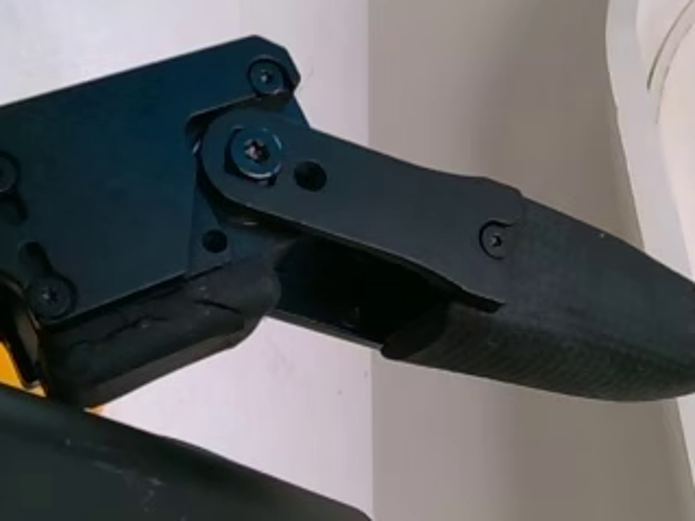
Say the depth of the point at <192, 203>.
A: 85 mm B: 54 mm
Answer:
A: 85 mm
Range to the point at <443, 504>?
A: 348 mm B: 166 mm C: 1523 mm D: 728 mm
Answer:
D: 728 mm
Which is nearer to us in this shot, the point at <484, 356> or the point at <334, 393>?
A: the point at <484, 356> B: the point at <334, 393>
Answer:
A: the point at <484, 356>
